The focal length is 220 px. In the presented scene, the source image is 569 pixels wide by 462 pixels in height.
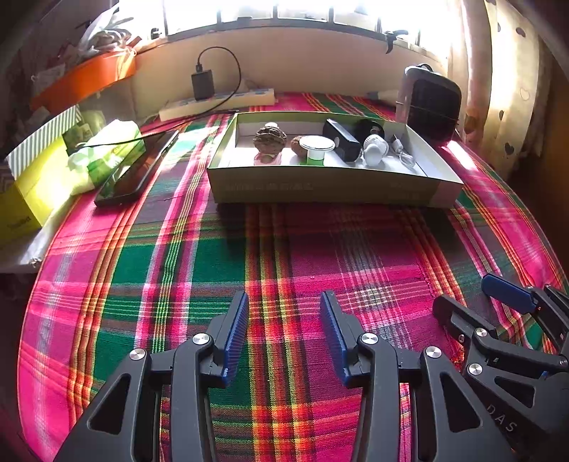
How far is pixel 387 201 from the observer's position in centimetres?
18.0

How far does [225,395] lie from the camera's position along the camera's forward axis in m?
0.092

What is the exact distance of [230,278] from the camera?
138 mm

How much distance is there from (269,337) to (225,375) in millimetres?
52

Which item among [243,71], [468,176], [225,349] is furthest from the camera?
[243,71]

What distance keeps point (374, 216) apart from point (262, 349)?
0.448 feet

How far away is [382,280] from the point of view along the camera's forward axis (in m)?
0.136

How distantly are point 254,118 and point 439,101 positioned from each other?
0.292 metres

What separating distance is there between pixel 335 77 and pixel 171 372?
0.645m

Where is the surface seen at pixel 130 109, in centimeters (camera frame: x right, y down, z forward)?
(-39.6, -34.1, 38.3)

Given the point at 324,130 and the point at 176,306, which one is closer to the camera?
the point at 176,306

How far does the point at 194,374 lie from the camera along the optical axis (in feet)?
0.189

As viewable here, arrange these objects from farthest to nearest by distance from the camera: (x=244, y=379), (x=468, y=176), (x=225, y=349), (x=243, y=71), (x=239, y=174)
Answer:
(x=243, y=71), (x=468, y=176), (x=239, y=174), (x=244, y=379), (x=225, y=349)

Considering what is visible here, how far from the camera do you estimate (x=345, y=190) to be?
6.77 inches

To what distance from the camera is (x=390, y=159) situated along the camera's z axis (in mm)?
241

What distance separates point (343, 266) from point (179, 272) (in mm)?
114

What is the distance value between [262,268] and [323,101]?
0.451m

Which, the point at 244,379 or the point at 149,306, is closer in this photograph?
the point at 244,379

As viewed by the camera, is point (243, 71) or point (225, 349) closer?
point (225, 349)

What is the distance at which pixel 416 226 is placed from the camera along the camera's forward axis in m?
0.169

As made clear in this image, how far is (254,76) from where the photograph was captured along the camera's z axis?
1.425ft

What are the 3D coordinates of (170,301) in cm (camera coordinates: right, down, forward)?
(-7.5, 3.9, 12.6)

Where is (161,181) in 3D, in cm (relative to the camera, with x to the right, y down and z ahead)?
(-13.9, -6.8, 21.3)
